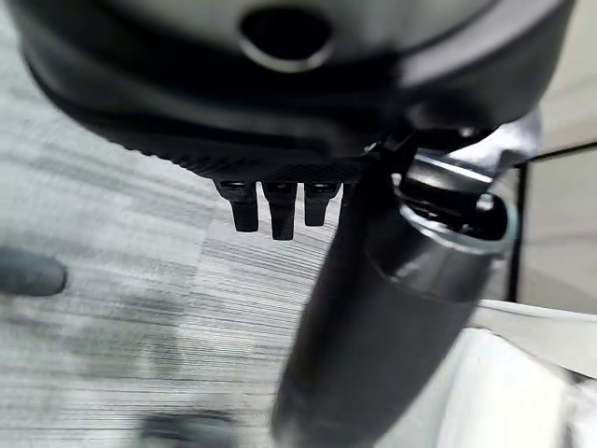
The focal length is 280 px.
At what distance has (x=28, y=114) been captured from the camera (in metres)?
0.43

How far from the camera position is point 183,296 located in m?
0.52

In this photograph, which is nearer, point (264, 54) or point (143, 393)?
point (264, 54)

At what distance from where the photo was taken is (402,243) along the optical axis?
7.1 cm

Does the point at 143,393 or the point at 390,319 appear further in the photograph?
the point at 143,393

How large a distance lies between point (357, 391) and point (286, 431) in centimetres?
3.8

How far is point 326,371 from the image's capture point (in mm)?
93

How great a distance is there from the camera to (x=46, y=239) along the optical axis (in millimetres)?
437

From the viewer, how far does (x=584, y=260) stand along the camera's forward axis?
90.1 cm

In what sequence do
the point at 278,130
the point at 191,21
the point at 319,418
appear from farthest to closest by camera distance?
the point at 319,418, the point at 278,130, the point at 191,21

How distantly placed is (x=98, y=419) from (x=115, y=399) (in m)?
0.04

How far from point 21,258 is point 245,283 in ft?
1.13

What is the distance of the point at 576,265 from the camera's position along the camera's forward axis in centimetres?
91.5

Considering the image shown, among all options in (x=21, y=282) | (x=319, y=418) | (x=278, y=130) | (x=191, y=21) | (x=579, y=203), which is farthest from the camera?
(x=579, y=203)

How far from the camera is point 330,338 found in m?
0.09

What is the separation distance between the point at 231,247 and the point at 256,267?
0.06m

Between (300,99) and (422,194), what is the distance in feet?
0.12

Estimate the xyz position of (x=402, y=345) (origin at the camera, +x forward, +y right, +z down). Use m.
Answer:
(0.081, 0.026, 0.032)

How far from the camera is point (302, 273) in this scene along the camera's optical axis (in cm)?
62.8

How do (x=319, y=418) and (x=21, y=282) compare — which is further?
(x=21, y=282)

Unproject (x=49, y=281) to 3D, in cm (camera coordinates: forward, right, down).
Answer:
(43.7, -40.6, 7.2)

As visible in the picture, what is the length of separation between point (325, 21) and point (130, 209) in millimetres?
543

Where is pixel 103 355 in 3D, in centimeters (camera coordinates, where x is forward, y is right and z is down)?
(47.2, -34.8, 20.0)
